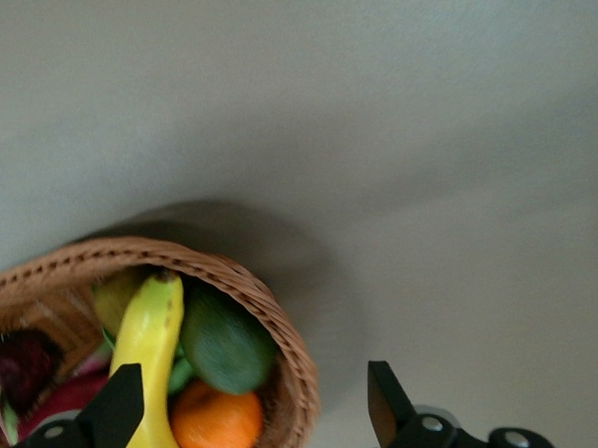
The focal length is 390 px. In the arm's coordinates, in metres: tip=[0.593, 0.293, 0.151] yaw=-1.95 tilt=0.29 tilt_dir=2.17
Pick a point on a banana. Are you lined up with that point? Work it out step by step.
Banana: pixel (151, 326)
Spot straight below the gripper: (297, 237)
Error right in the picture ≈ -0.083 m
Error up in the picture ≈ -0.031 m
Picture right, in the arm's axes = (cos(yaw), sin(yaw)) = (cos(-1.95), sin(-1.95)) = (-0.370, -0.929)
Picture up, in the arm's axes = (-sin(yaw), cos(yaw)) = (0.929, -0.370)
Move = error right × picture right + error up × picture up = -0.083 × (-0.370, -0.929) + (-0.031) × (0.929, -0.370) = (0.002, 0.089) m
Goal = tip + move = (0.593, 0.293) + (0.002, 0.089) = (0.595, 0.382) m
Length of the move = √(0.002² + 0.089²) = 0.089 m
Lined up (within 0.02 m)? 0.089 ≥ 0.02, so no
